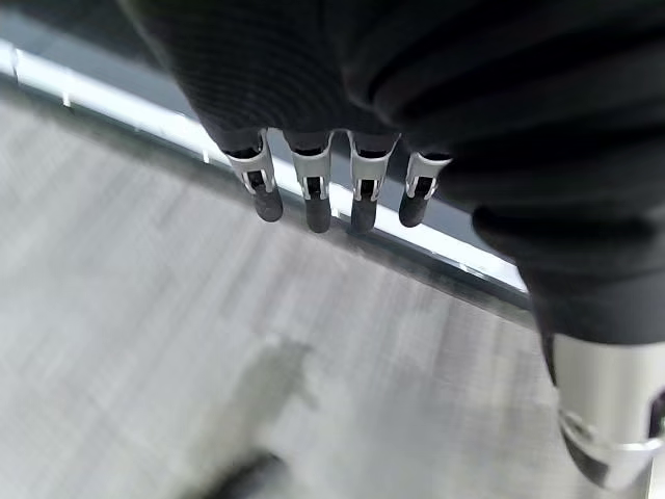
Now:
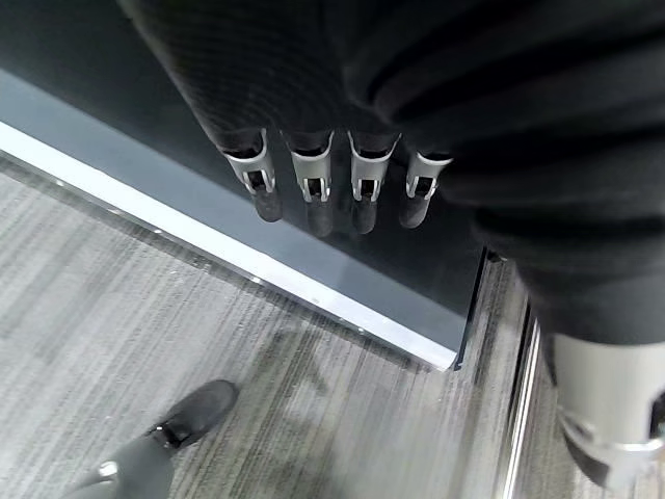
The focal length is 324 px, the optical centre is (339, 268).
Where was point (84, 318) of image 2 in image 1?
[263, 299]
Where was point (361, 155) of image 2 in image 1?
on the gripper
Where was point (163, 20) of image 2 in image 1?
on the gripper
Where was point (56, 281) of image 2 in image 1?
[238, 269]
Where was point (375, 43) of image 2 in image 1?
on the gripper
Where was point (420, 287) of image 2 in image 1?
hidden
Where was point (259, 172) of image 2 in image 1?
on the gripper
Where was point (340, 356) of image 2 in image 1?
[467, 327]
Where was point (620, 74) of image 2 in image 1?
on the gripper
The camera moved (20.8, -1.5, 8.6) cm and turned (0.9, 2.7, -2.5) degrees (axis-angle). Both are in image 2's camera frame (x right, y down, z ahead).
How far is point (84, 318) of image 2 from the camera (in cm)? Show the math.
In image 1: (263, 299)
Lens distortion: small
Without the rotation = (263, 299) rotated by (-0.9, -2.7, 2.5) degrees = (245, 301)
Disparity in x = 245 - 84 = 161 px
Pixels from centre = 245 - 339 = -94 px
Depth = (focal length × move right - pixels from centre × move ahead) / disparity = (324 × 20.8 - (-94) × 8.6) / 161 = (6739.2 - (-808.4)) / 161 = 7547.6 / 161 = 46.9 cm
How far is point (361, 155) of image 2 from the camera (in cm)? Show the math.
In image 1: it moves with the camera, so can't triangulate
Depth ≈ 13.9 cm
